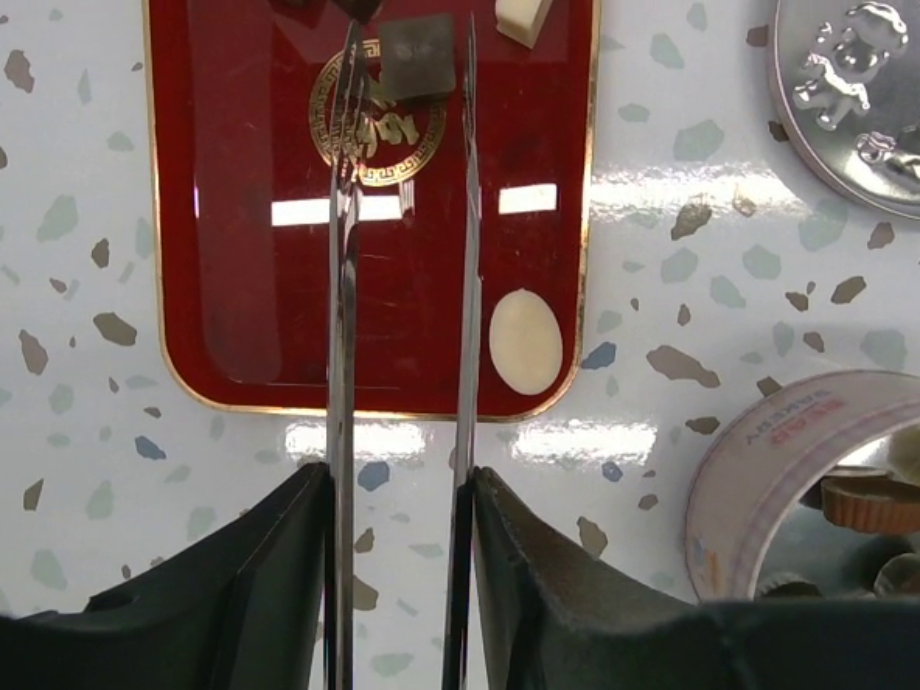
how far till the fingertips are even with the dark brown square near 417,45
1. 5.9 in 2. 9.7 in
1
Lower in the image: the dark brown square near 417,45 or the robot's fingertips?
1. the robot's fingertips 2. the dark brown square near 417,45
1
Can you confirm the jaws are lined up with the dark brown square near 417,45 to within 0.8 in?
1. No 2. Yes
1
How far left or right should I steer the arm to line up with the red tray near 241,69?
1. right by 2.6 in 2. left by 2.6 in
2
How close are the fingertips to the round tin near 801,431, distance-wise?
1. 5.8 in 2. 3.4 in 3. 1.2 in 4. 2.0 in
1
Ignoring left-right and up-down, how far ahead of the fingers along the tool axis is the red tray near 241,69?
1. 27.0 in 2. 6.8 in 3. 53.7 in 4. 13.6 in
2
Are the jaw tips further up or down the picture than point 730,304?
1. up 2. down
2
